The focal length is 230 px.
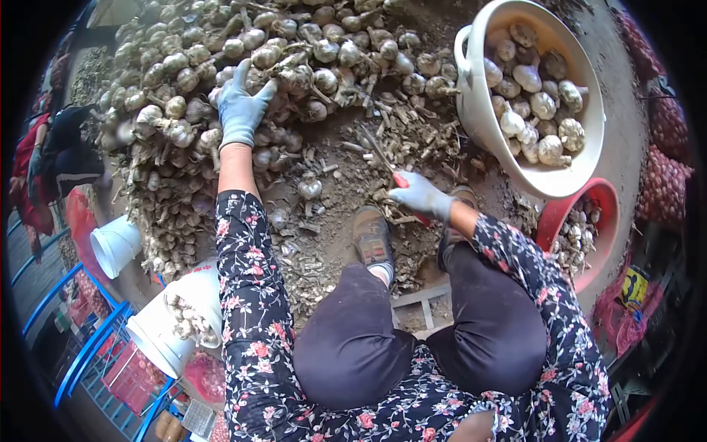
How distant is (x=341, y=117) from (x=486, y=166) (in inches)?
14.57

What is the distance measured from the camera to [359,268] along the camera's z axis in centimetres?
41.8

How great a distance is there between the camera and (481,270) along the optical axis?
0.990 feet

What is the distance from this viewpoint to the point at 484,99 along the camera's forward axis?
8.31 inches

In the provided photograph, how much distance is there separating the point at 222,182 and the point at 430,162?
43.3cm

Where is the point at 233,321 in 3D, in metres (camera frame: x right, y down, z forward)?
(-0.132, 0.101, 0.207)

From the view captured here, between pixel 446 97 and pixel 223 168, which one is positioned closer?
pixel 223 168

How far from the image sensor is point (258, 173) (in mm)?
495

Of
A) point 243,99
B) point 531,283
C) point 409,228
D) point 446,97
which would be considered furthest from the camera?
point 409,228

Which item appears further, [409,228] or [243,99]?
[409,228]

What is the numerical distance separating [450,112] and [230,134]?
0.449 meters

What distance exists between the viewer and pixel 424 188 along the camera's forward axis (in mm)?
379

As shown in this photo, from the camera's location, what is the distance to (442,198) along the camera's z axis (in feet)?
1.159

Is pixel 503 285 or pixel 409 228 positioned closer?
pixel 503 285

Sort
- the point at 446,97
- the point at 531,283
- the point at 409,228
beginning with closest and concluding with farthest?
the point at 531,283 < the point at 446,97 < the point at 409,228

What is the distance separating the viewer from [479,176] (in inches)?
19.20

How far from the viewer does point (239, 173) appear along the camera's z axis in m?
0.287

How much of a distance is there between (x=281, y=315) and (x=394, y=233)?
0.392 meters

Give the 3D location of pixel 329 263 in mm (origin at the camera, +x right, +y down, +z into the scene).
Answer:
(-69, 99, 640)

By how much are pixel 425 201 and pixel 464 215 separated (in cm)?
7.1

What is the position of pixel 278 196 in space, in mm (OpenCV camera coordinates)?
(-200, -87, 575)

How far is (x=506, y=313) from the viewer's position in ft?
0.644

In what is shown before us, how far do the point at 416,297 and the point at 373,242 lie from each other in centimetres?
23.2
